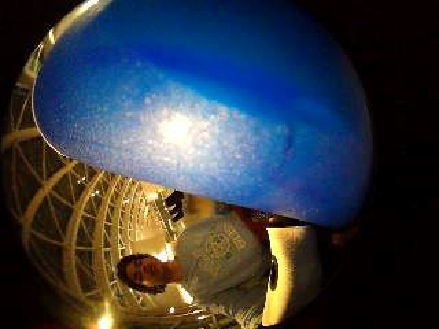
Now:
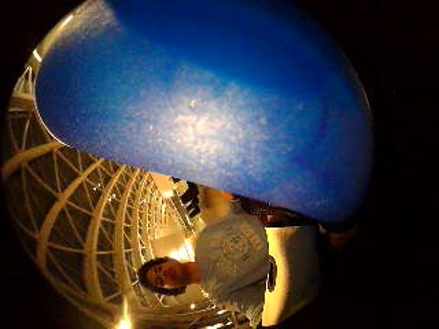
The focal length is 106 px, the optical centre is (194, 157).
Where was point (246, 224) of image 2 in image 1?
[228, 223]
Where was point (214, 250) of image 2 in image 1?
[196, 248]
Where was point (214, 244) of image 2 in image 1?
[196, 243]
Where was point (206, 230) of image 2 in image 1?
[188, 229]
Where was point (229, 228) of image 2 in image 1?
[212, 227]
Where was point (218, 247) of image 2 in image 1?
[200, 246]
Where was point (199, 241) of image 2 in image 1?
[181, 240]
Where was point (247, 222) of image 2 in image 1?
[230, 222]
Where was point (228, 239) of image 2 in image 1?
[210, 238]
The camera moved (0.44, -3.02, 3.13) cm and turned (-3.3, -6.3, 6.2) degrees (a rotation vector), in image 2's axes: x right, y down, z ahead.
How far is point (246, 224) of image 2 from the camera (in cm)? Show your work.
Same point in image 1: (228, 223)
Lens distortion: too large to triangulate
Depth ~ 41.4 cm
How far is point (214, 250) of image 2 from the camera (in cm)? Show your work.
Same point in image 1: (196, 248)
Lens distortion: too large to triangulate
Depth ~ 39.3 cm
